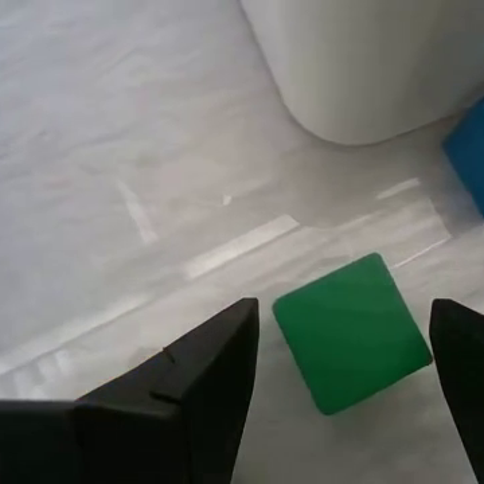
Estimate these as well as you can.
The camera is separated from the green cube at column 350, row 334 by 10.5 centimetres.
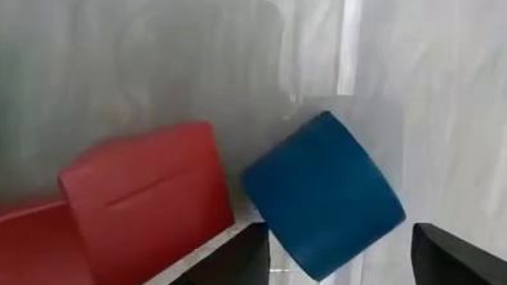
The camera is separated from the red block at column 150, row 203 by 9.9 centimetres.
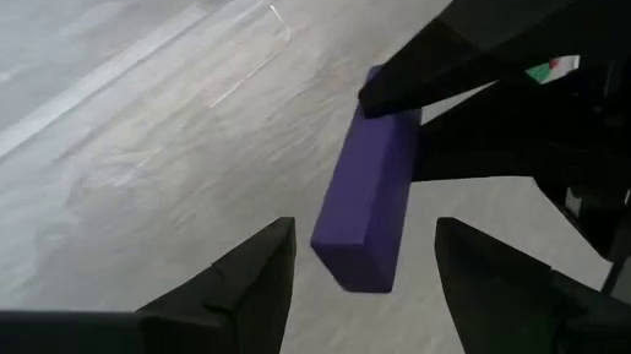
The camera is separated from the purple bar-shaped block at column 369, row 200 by 9.8 centimetres.
